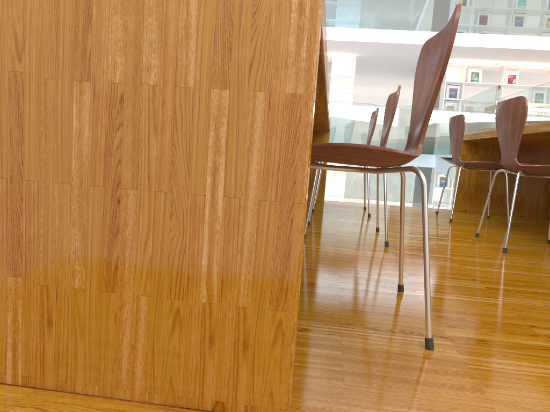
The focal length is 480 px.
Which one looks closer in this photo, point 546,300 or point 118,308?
point 118,308

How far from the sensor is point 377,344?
38.3 inches

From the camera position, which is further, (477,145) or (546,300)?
(477,145)

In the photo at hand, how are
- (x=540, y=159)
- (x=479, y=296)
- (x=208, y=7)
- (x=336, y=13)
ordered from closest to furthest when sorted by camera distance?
(x=208, y=7)
(x=479, y=296)
(x=540, y=159)
(x=336, y=13)

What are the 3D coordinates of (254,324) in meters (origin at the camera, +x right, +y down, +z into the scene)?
(-0.03, 0.16, 0.66)

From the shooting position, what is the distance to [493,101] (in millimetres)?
5403

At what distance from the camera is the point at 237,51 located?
0.62m

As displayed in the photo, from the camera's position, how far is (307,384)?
78cm

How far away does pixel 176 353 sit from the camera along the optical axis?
2.22 ft

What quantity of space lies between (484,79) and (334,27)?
462cm

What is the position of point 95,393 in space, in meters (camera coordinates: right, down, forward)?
(-0.26, 0.28, 0.70)

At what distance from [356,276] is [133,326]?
96cm

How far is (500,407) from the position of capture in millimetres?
754

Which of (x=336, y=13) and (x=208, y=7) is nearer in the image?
(x=208, y=7)

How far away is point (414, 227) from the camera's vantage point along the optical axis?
2717 millimetres

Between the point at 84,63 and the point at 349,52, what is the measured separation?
910cm

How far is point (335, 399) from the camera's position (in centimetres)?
74

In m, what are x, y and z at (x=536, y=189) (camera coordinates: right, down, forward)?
(2.04, -0.13, 3.72)

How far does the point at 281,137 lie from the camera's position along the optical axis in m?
0.63

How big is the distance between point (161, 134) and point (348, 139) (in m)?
3.30

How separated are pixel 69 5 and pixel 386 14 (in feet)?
27.7

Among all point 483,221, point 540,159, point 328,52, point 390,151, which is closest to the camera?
point 390,151

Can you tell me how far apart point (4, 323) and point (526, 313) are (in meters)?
1.20
